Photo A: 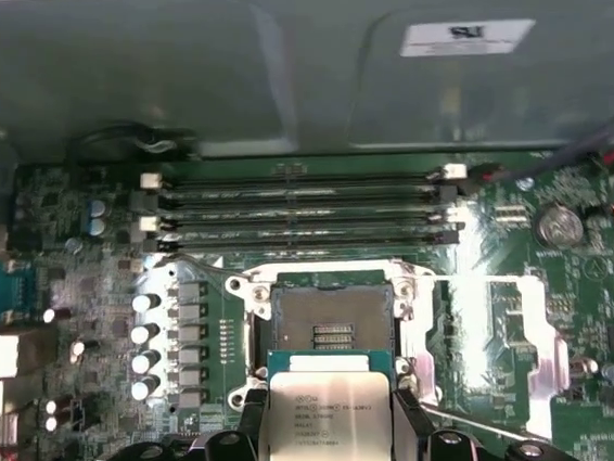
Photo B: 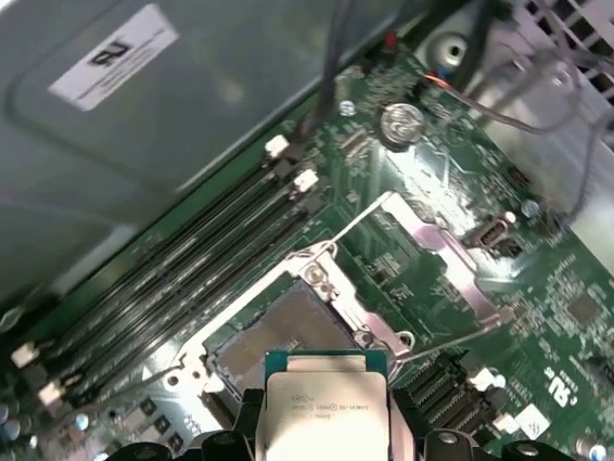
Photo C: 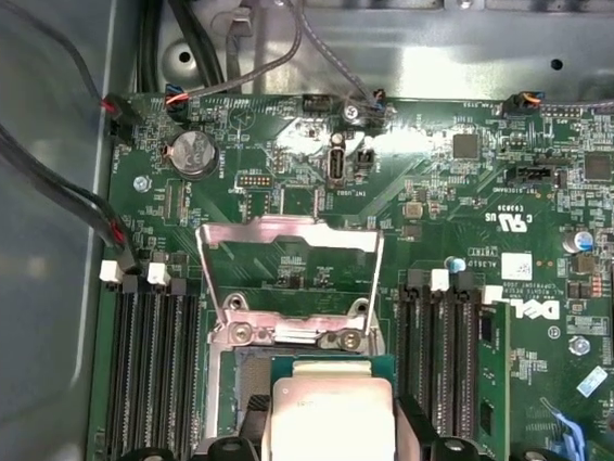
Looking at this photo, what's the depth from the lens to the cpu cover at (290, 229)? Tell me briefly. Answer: Somewhere near 13.8 centimeters.
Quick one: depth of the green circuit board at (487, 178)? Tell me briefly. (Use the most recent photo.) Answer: Somewhere near 19.0 centimeters.
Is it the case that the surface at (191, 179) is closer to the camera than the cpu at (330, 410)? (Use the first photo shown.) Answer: No
